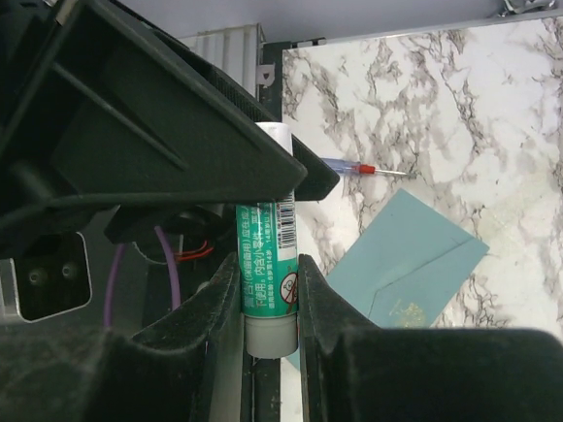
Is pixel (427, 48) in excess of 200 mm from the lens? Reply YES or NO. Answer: YES
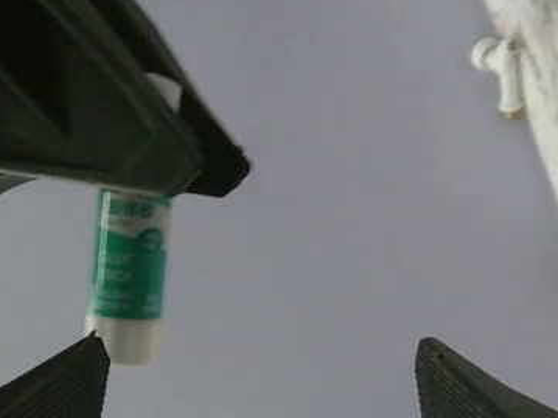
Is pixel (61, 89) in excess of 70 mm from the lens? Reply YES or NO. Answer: YES
